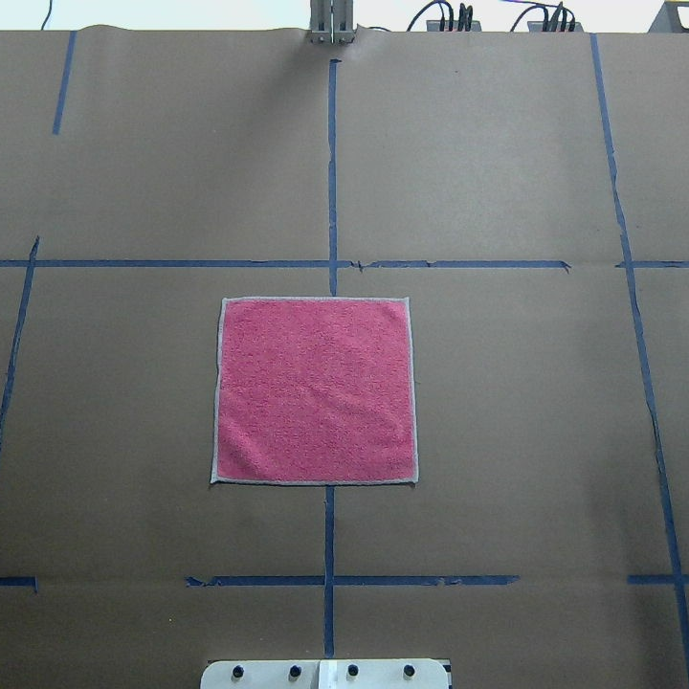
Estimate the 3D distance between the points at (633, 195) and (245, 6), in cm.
75.4
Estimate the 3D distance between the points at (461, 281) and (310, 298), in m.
0.202
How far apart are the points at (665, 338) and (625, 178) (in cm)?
24.1
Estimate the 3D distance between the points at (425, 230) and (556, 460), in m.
0.350
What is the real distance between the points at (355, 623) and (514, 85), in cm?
78.9
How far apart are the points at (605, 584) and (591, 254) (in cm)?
42.2
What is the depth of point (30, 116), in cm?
97.9
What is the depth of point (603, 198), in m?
0.937
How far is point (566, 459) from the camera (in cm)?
80.9
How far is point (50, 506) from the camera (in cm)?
78.5
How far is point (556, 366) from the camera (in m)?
0.853
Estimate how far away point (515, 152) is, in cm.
97.2
